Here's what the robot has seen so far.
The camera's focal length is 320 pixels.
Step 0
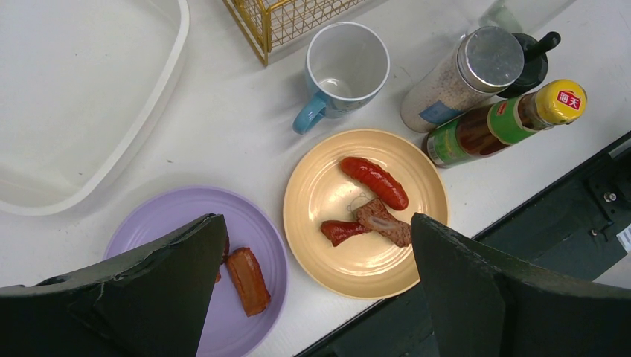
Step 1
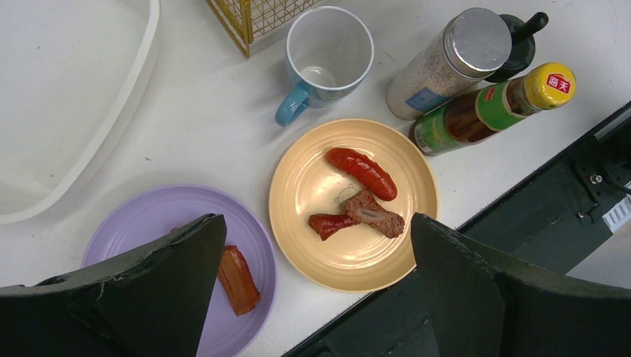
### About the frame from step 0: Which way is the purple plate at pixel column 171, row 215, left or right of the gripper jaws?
left

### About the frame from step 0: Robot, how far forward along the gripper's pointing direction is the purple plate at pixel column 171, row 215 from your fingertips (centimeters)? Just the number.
12.2

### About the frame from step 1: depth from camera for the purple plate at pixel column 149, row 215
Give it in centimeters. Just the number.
35.0

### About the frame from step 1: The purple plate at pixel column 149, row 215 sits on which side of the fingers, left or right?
left

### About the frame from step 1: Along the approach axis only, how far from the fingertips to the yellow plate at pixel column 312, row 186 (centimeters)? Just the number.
15.9

